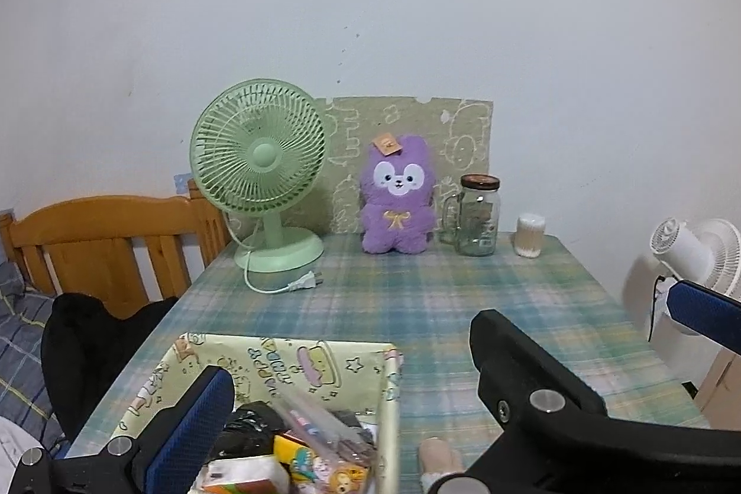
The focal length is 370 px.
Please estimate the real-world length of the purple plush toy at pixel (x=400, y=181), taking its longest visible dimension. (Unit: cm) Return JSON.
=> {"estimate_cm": 18.3}
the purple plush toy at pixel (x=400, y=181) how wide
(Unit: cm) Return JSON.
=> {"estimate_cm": 12.3}
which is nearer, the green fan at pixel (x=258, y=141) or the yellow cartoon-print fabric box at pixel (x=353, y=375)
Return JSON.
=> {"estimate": "yellow cartoon-print fabric box"}
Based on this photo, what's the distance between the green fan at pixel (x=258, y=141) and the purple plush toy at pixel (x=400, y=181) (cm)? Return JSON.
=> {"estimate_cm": 26.3}
